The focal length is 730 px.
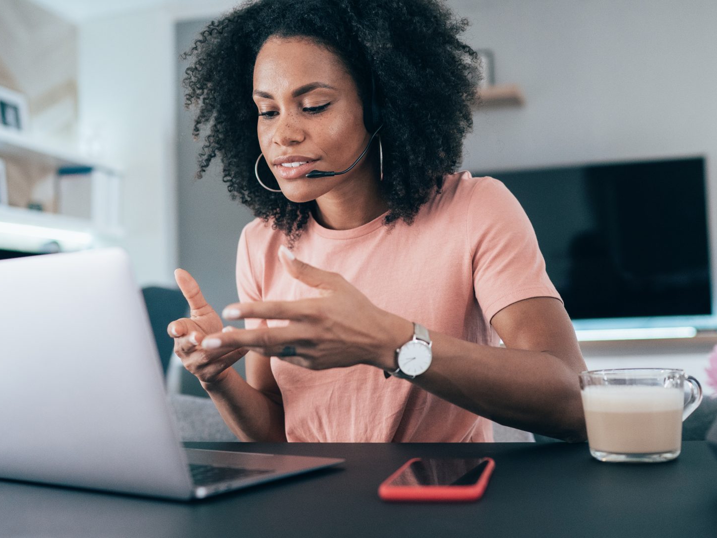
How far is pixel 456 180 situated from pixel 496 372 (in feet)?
1.51

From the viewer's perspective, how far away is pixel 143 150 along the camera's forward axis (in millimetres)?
4067

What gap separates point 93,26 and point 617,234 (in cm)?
307

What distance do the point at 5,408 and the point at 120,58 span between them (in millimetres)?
3810

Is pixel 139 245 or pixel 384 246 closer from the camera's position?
pixel 384 246

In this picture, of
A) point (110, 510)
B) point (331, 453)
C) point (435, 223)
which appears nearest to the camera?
point (110, 510)

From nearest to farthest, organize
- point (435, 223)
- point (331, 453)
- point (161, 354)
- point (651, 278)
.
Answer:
point (331, 453)
point (435, 223)
point (161, 354)
point (651, 278)

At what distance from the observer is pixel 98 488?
2.08ft

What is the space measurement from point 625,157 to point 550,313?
2928mm

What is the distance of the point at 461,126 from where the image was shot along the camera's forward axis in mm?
1279

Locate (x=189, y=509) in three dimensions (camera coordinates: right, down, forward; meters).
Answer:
(-0.13, 0.18, 0.56)

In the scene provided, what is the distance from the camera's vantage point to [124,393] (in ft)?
1.86

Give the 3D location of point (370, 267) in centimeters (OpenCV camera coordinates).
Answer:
(2, 0, 115)

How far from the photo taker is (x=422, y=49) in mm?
1202

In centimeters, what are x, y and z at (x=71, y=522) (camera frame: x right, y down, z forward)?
(-21, 19, 55)

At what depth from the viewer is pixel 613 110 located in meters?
3.62

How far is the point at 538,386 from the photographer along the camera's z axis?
0.83 metres

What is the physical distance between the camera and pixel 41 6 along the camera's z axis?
3.86 metres

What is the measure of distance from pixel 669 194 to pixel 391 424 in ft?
9.43

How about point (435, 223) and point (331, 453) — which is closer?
point (331, 453)

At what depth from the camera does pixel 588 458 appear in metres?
0.69

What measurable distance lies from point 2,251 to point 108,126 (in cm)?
133

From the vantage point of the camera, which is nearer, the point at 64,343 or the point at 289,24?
the point at 64,343
